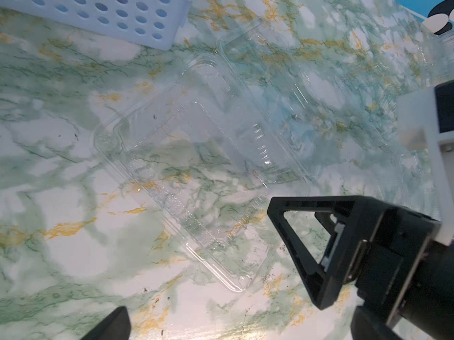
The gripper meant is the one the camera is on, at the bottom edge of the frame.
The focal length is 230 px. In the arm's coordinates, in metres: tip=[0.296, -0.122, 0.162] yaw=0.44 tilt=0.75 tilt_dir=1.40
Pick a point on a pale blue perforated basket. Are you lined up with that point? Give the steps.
Pale blue perforated basket: at (141, 21)
Spot straight below the gripper: (166, 261)
Offset right in the picture ≈ -0.036 m
Offset up in the picture ≈ 0.201 m
Picture right, in the arm's axes = (cos(yaw), sin(yaw)) = (cos(0.44), sin(0.44)) = (0.905, 0.426)
Picture up, in the arm's axes = (-sin(yaw), cos(yaw)) = (-0.426, 0.905)
Move = offset right * picture right + offset up * picture up = -0.036 * (0.905, 0.426) + 0.201 * (-0.426, 0.905) = (-0.118, 0.167) m
Goal = tip + move = (0.296, -0.122) + (-0.118, 0.167) = (0.178, 0.045) m
Distance to move = sqrt((-0.118)^2 + 0.167^2) = 0.204 m
Lined up (within 0.02 m)? 0.204 >= 0.02, so no
